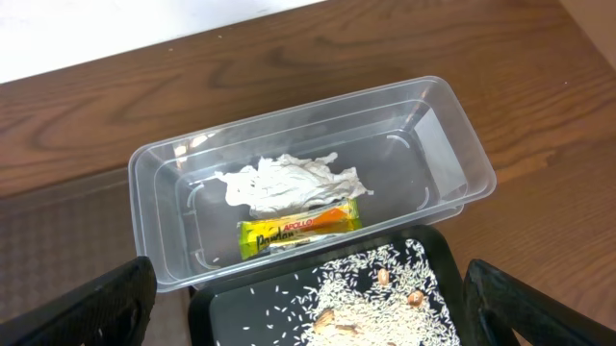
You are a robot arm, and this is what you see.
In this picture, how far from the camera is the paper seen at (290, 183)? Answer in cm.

36.3 cm.

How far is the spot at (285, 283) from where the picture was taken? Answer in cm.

34.8 cm.

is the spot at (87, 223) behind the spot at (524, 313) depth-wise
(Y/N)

Y.

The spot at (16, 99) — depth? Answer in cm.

41.9 cm.

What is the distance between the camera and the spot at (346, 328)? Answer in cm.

33.3 cm.

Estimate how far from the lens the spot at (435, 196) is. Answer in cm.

37.6 cm.

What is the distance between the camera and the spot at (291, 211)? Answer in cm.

35.7 cm.

